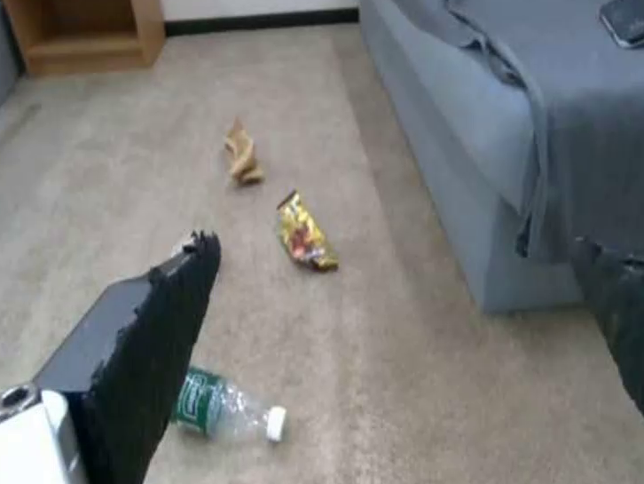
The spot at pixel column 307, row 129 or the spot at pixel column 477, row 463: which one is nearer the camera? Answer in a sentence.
Between the spot at pixel column 477, row 463 and the spot at pixel column 307, row 129, the nearer to the camera turns out to be the spot at pixel column 477, row 463.
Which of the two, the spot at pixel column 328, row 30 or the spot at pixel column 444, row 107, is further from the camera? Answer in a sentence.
Comparing the spot at pixel column 328, row 30 with the spot at pixel column 444, row 107, the object at greater depth is the spot at pixel column 328, row 30.
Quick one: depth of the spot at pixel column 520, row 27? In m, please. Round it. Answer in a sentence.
The depth of the spot at pixel column 520, row 27 is 0.65 m.
